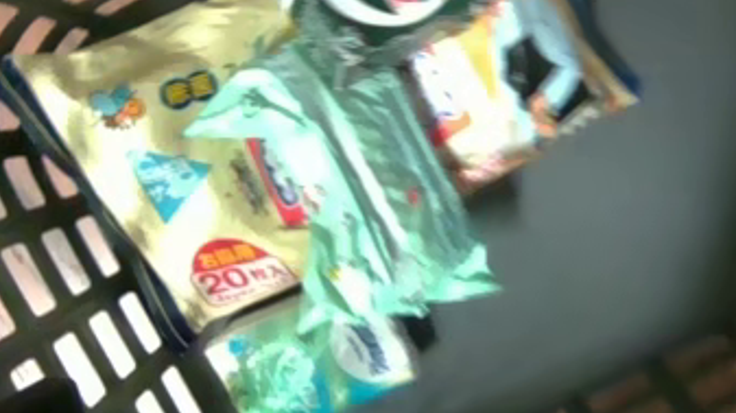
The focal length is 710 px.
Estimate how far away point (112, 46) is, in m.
0.263
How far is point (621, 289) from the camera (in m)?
0.307
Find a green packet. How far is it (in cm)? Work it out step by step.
Pixel: (396, 258)
Edge pixels: (269, 58), (398, 316)
Span in the image = sqrt((398 - 269)^2 + (316 - 58)^2) = 288 px
Real span: about 9.6 cm
Depth = focal length * real span / span in the image = 710 * 9.6 / 288 = 23.7 cm
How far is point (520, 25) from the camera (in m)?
0.262
